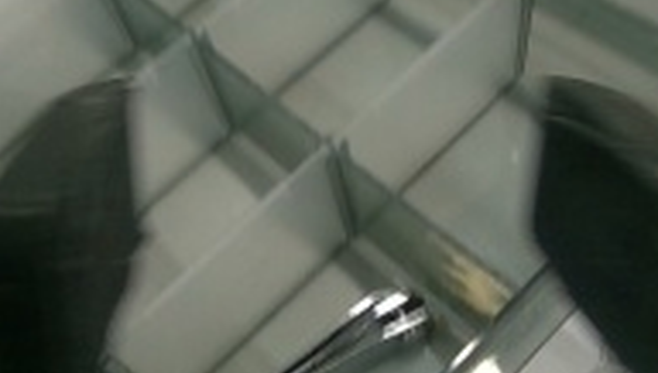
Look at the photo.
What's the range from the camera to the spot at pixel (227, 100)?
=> ~19.2 cm.
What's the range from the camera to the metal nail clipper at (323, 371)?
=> ~16.8 cm.
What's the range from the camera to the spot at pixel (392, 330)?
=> ~17.1 cm.
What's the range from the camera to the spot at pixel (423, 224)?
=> ~14.4 cm.
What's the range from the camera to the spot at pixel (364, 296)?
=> ~17.9 cm.
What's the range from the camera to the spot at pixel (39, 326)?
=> ~7.3 cm.
